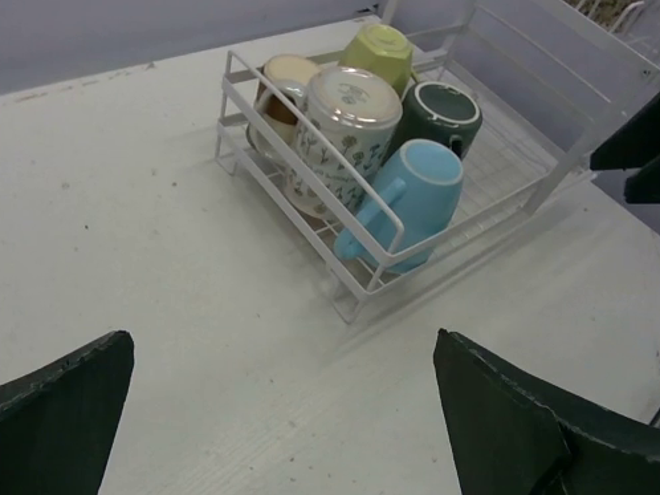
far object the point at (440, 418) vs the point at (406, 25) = The point at (406, 25).
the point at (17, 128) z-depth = 0.54 metres.
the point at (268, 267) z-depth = 0.51 metres.
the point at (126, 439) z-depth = 0.37 metres.
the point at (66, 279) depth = 0.44 metres.
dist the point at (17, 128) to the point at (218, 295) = 0.29 metres.
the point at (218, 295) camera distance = 0.48 metres.
